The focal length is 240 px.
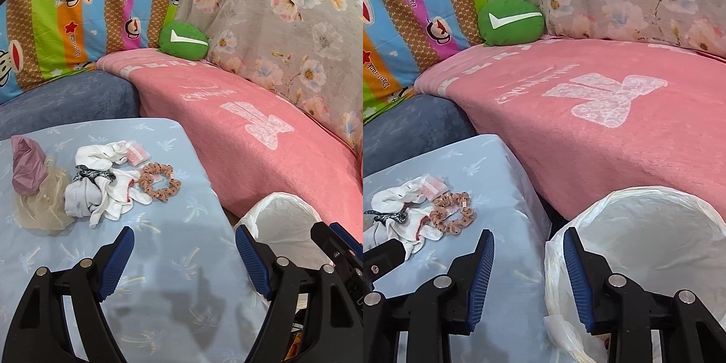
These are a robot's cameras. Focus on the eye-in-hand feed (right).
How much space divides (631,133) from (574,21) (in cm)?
88.5

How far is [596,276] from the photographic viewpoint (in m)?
0.09

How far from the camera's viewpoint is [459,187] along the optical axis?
0.40 metres

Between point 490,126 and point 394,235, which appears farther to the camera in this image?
point 490,126

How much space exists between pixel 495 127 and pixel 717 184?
526mm

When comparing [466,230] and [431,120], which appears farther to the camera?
[431,120]

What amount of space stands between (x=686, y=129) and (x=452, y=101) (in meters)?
0.74

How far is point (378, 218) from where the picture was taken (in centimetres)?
31.4

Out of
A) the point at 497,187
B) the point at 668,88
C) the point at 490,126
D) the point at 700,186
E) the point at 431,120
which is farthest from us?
the point at 431,120

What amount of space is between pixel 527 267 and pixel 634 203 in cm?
16.9

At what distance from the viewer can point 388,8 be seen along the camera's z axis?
0.64 meters

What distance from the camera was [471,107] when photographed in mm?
656

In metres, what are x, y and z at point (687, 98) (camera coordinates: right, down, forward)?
(0.311, -0.176, 0.423)

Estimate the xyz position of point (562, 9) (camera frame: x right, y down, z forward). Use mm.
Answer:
(99, -804, 906)

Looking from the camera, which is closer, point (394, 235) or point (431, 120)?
point (394, 235)

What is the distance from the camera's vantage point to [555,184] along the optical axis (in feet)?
1.69

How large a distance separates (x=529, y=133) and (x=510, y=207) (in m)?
0.20

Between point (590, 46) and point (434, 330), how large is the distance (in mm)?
966

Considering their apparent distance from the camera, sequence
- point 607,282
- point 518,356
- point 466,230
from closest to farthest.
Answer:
point 607,282 → point 518,356 → point 466,230

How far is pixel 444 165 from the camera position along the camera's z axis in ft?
1.51

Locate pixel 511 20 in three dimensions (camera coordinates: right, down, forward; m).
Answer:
(-0.154, -0.818, 1.004)

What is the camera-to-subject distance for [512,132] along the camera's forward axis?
54.7 cm

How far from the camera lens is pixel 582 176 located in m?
0.43
